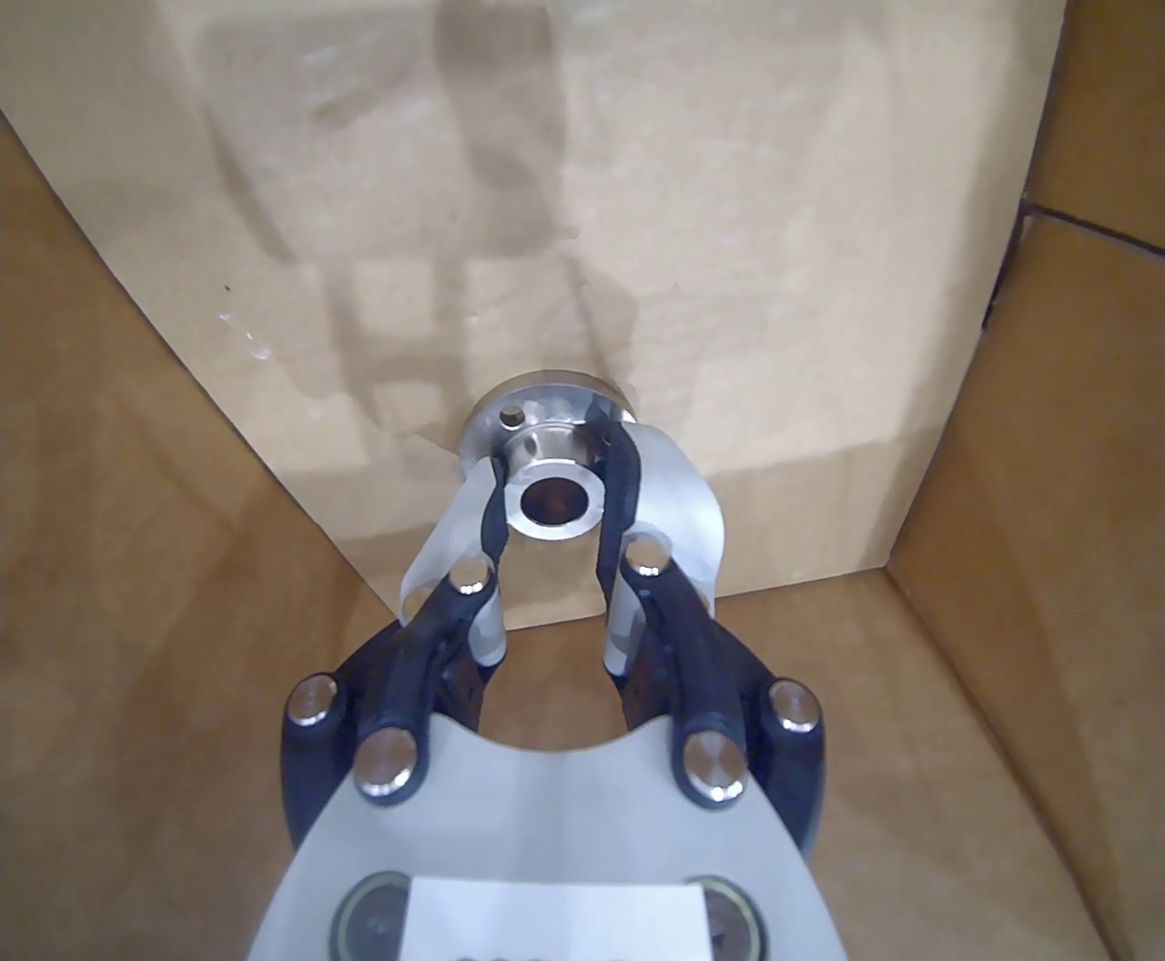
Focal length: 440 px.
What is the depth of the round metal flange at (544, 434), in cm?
12.6
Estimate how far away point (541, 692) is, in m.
0.178
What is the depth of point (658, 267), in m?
0.098
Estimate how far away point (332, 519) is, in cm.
15.1
